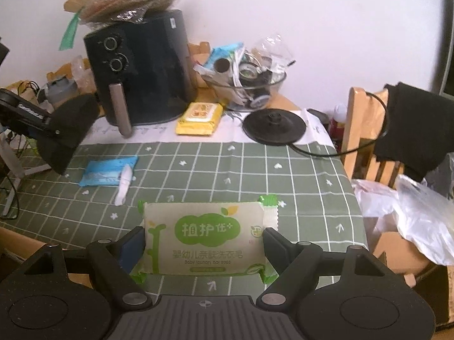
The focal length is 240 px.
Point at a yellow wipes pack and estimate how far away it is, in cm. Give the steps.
Location: (200, 118)
Edges: (179, 118), (220, 119)
Apparent size = sqrt((220 - 179)^2 + (119 - 118)^2) = 41 px
Actual size: about 9.6 cm
Distance from the camera = focal length * actual size / apparent size = 240 * 9.6 / 41 = 56.2 cm
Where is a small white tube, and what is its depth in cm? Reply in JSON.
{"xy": [123, 184], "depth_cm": 44.4}
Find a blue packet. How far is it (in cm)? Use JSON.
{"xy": [109, 172], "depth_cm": 47.6}
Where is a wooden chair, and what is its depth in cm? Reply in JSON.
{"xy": [363, 132], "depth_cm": 41.8}
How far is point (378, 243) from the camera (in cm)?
34.4
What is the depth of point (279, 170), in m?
0.441
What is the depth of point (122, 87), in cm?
49.0
